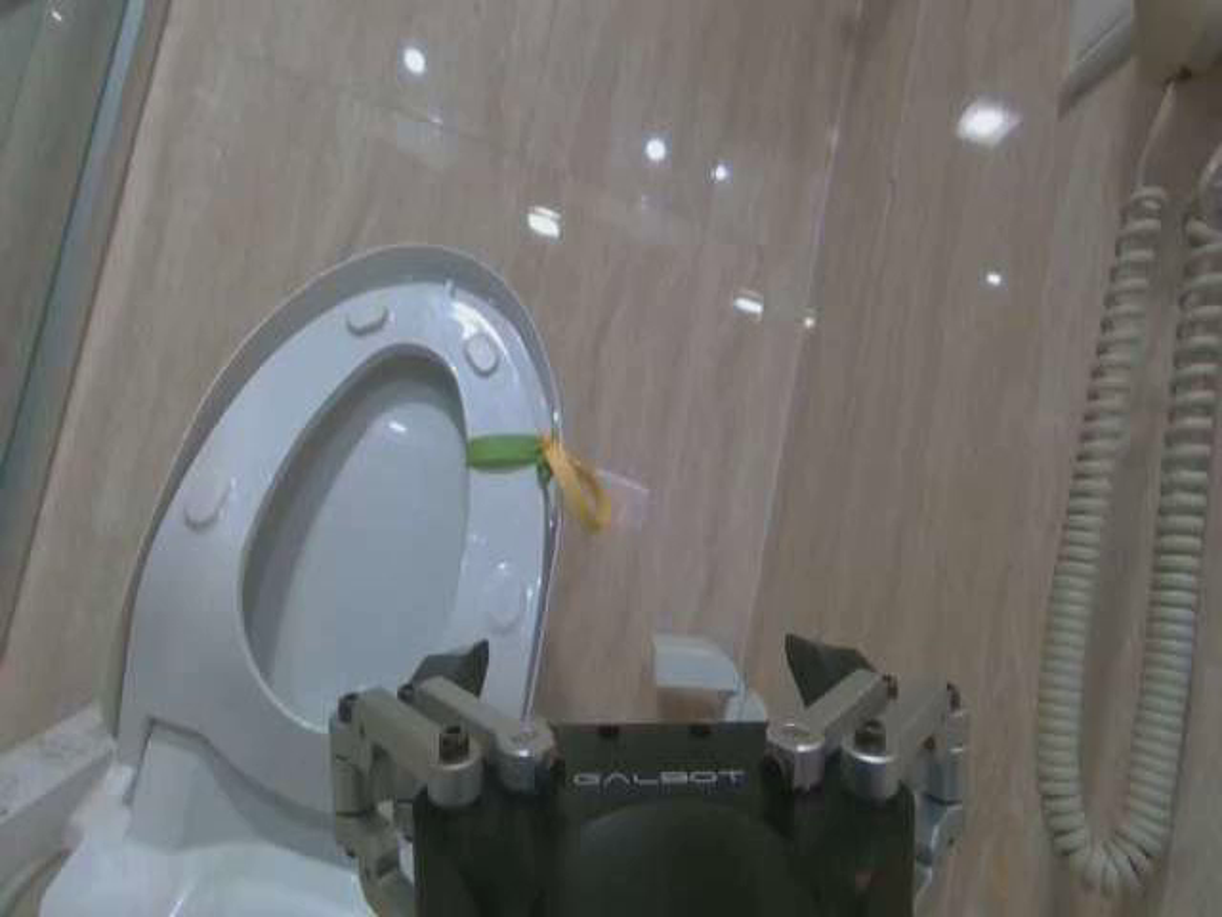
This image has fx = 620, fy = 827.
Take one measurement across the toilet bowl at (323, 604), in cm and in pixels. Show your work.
Real size ≈ 36.1 cm
Edges: (144, 553), (535, 665)
Size in the image = √((535 − 144)² + (665 − 553)²) = 407 px
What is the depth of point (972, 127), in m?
0.57
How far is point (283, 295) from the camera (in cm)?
92.7
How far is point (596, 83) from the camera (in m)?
0.99
